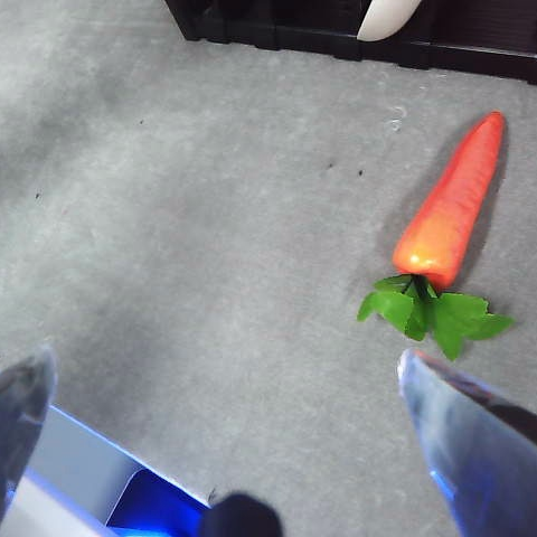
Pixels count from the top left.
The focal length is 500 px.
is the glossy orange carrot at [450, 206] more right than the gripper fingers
Yep
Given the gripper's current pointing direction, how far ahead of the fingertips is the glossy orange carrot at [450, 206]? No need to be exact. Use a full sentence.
Looking down the gripper's axis, the fingertips are behind the glossy orange carrot at [450, 206] by 0.19 meters.
